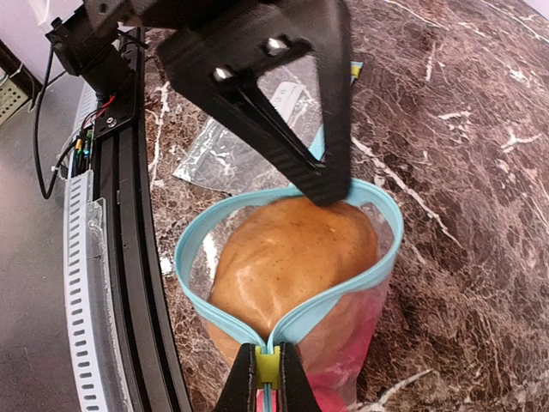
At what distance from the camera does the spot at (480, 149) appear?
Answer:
Looking through the camera, the spot at (480, 149) is about 223 millimeters away.
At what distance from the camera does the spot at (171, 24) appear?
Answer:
Looking through the camera, the spot at (171, 24) is about 82 millimeters away.
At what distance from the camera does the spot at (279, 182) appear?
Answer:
Looking through the camera, the spot at (279, 182) is about 254 millimeters away.
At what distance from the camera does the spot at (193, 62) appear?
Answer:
Looking through the camera, the spot at (193, 62) is about 89 millimeters away.
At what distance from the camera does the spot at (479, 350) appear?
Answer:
Looking through the camera, the spot at (479, 350) is about 160 millimeters away.
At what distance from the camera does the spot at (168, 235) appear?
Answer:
Looking through the camera, the spot at (168, 235) is about 258 millimeters away.
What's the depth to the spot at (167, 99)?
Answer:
Along the camera's viewing axis, the spot at (167, 99) is 342 millimeters out.
